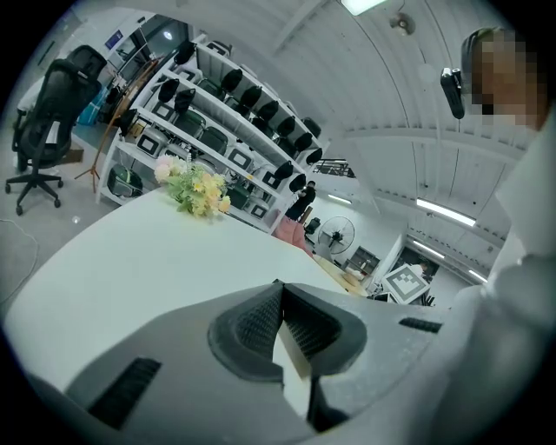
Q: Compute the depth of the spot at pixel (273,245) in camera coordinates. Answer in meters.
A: 0.566 m
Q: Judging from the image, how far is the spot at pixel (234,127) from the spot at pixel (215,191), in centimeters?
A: 143.4 cm
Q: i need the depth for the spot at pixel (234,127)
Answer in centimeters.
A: 131.1 cm
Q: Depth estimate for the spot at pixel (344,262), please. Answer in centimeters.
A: 437.5 cm
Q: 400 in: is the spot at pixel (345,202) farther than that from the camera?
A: no
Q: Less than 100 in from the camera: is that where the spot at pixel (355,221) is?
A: no
